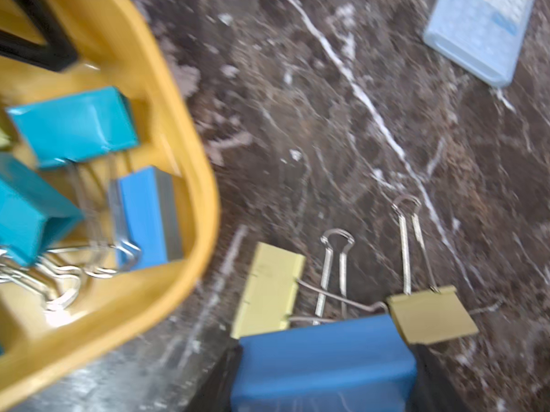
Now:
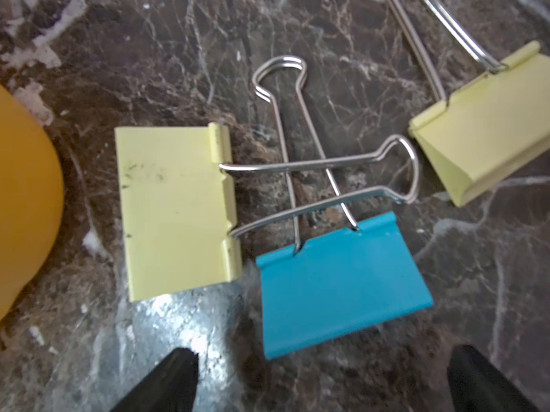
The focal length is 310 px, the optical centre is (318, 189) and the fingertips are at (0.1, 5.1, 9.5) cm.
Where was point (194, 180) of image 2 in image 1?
[283, 282]
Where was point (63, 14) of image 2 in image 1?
[234, 137]
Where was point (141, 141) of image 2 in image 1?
[269, 253]
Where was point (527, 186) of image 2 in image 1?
[429, 352]
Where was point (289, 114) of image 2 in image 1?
[334, 261]
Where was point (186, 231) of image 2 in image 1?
[271, 309]
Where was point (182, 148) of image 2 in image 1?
[284, 263]
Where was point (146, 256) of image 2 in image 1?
[250, 316]
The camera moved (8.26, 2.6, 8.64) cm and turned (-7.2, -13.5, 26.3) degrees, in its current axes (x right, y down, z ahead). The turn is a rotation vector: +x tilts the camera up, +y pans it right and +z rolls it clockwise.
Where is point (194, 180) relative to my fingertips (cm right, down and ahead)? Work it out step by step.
In image 1: (283, 282)
Lens distortion: small
With the camera's turn undone = (283, 282) rotated by (7.2, 13.5, -26.3) degrees = (390, 232)
Shift in x = 390 − 194 = 196 px
Pixels from centre = 390 − 318 = 72 px
Depth = (focal length × move right − pixels from centre × move ahead) / shift = (310 × 8.26 − 72 × 8.64) / 196 = (2560.6 − 622.08) / 196 = 1938.52 / 196 = 9.9 cm
Right of the camera = (x − centre x) × depth / focal length = (194 − 318) × 9.9 / 310 = -4.0 cm
Down from the camera = (y − centre y) × depth / focal length = (180 − 189) × 9.9 / 310 = -0.3 cm
Offset = (right, down, depth) − fingertips = (-4.0, -0.3, 9.9) − (0.1, 5.1, 9.5) = (-4.1, -5.4, 0.4) cm
Between the fingers? no
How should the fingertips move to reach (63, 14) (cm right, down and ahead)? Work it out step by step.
In image 1: (234, 137)
Lens distortion: small
With the camera's turn undone = (234, 137) rotated by (7.2, 13.5, -26.3) degrees = (283, 126)
Shift in x = 283 − 63 = 220 px
Pixels from centre = 283 − 318 = -35 px
Depth = (focal length × move right − pixels from centre × move ahead) / shift = (310 × 8.26 − (-35) × 8.64) / 220 = (2560.6 − (-302.4)) / 220 = 2863 / 220 = 13.0 cm
Right of the camera ≈ -10.7 cm
Down from the camera ≈ -6.9 cm
Offset = (right, down, depth) − fingertips = (-10.7, -6.9, 13.0) − (0.1, 5.1, 9.5) = (-10.8, -12.0, 3.5) cm
Between the fingers? no
